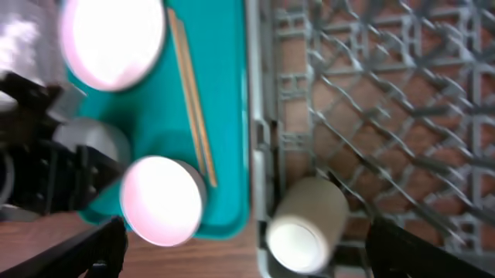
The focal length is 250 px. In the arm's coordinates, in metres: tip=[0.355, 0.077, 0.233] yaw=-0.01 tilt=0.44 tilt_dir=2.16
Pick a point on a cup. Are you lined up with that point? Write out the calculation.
Cup: pixel (306, 226)
Where the gripper would land: (292, 153)
Error right in the image ≈ 0.021 m
Error up in the image ≈ -0.048 m
Image right, in the arm's axes = (cos(yaw), sin(yaw)) = (cos(-0.01), sin(-0.01)) = (1.000, -0.010)
Image up, in the arm's axes = (-sin(yaw), cos(yaw)) = (0.010, 1.000)
Move = error right × image right + error up × image up = 0.021 × (1.000, -0.010) + (-0.048) × (0.010, 1.000) = (0.021, -0.048) m
Target = tip + move = (0.355, 0.077) + (0.021, -0.048) = (0.376, 0.029) m
Distance to move = √(0.021² + (-0.048)²) = 0.052 m
Lined up (within 0.02 m)? 0.052 ≥ 0.02, so no
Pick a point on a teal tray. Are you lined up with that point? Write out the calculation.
Teal tray: pixel (145, 110)
Where the gripper would land: (292, 153)
Error right in the image ≈ -0.223 m
Error up in the image ≈ 0.055 m
Image right, in the arm's axes = (cos(yaw), sin(yaw)) = (cos(-0.01), sin(-0.01)) = (1.000, -0.010)
Image up, in the arm's axes = (-sin(yaw), cos(yaw)) = (0.010, 1.000)
Move = error right × image right + error up × image up = -0.223 × (1.000, -0.010) + 0.055 × (0.010, 1.000) = (-0.222, 0.057) m
Target = tip + move = (0.355, 0.077) + (-0.222, 0.057) = (0.133, 0.134) m
Distance to move = √((-0.222)² + 0.057²) = 0.229 m
Lined up (within 0.02 m)? 0.229 ≥ 0.02, so no
